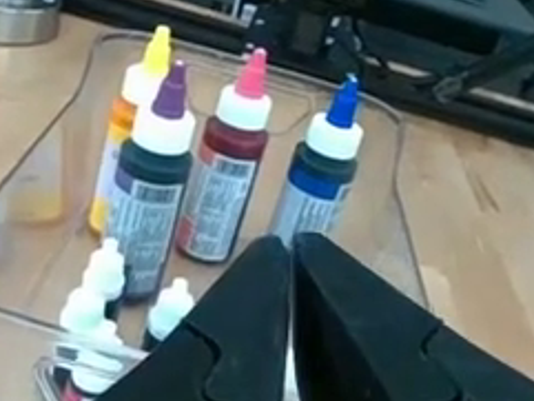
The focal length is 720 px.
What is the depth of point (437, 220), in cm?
53.7
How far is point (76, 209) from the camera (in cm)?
42.2
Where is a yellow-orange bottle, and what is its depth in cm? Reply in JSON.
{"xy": [138, 94], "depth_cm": 36.5}
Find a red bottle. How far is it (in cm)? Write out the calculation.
Pixel: (235, 127)
Edges: (198, 261), (262, 48)
Apparent size = √((262 - 198)² + (261 - 48)²) = 222 px
True size ≈ 12.3 cm
Depth = focal length · true size / apparent size = 720 · 12.3 / 222 = 39.9 cm
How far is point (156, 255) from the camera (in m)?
0.36
